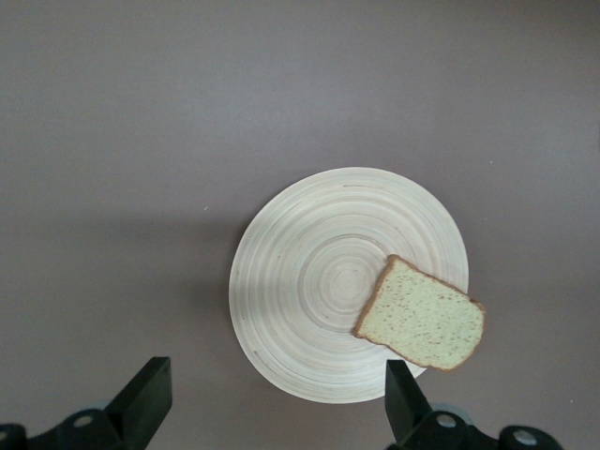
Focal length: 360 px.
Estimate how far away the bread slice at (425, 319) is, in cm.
44.1
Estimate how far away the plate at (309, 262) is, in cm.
43.3
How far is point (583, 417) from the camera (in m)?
0.575
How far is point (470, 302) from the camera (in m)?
0.441
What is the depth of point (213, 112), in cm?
41.2
